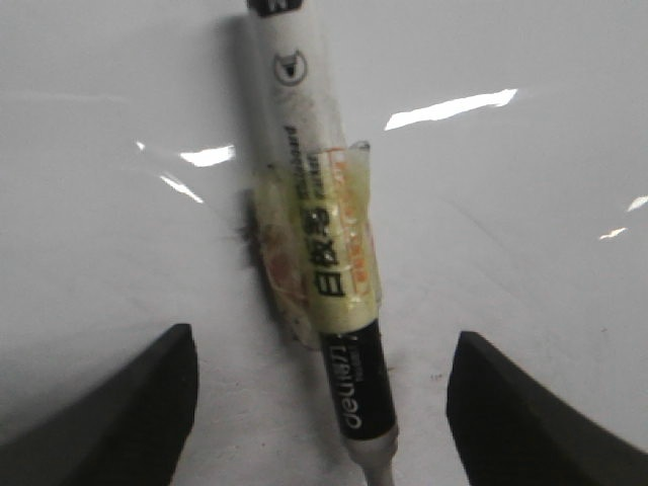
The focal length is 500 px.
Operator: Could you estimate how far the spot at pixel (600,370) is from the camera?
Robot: The camera is separated from the spot at pixel (600,370) by 184 mm.
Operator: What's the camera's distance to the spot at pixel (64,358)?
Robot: Looking through the camera, the spot at pixel (64,358) is about 114 mm away.
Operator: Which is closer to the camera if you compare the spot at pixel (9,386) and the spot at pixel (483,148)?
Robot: Depth-wise, of the spot at pixel (9,386) and the spot at pixel (483,148), the nearer is the spot at pixel (9,386).
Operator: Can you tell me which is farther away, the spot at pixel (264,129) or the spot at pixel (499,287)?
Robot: Of the pair the spot at pixel (264,129) and the spot at pixel (499,287), the one farther out is the spot at pixel (499,287).
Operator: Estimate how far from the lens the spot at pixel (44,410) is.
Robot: From the lens, the spot at pixel (44,410) is about 115 mm away.
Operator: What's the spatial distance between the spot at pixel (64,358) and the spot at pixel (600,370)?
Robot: Straight-line distance, the spot at pixel (64,358) to the spot at pixel (600,370): 176 mm.
